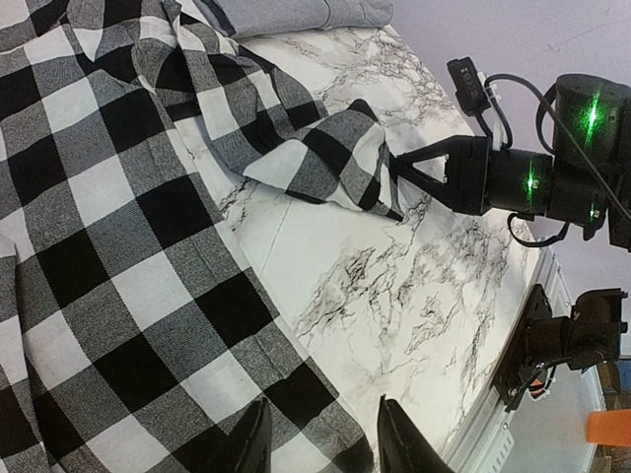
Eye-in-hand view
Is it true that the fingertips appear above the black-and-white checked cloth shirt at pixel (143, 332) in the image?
No.
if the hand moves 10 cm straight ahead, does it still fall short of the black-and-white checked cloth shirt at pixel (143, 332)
No.
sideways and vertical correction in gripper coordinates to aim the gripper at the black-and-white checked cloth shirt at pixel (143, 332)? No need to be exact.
It's 11 cm to the left and 4 cm down.
